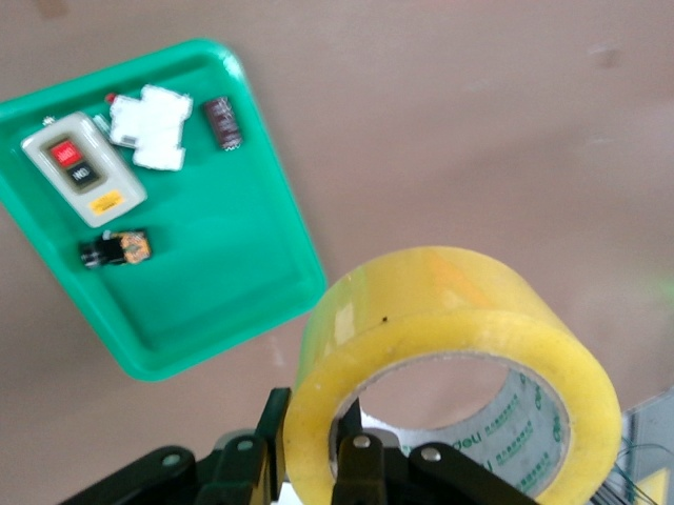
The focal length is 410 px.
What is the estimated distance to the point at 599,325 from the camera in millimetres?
769

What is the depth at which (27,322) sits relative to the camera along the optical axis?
0.457m

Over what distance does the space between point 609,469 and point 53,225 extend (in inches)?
19.38

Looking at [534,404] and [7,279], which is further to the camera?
[7,279]

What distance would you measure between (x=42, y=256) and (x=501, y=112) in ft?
1.907

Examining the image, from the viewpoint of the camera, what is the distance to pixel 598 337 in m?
0.779

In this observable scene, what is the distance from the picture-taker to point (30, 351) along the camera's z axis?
0.467 metres

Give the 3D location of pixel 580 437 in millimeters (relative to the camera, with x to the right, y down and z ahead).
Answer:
(79, 59, 133)

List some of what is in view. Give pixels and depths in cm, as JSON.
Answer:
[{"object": "tape", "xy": [464, 315], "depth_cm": 11.3}]

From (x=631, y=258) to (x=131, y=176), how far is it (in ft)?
2.670

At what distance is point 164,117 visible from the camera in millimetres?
404

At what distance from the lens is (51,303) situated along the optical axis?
458 millimetres

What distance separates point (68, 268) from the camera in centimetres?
42.5

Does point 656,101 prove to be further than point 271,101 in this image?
Yes

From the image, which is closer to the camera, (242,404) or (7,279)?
(7,279)

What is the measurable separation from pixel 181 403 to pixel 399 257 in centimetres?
50.3

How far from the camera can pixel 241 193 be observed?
1.584 feet

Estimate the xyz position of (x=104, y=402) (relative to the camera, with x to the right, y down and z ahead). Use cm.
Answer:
(-30.0, 18.5, 51.4)
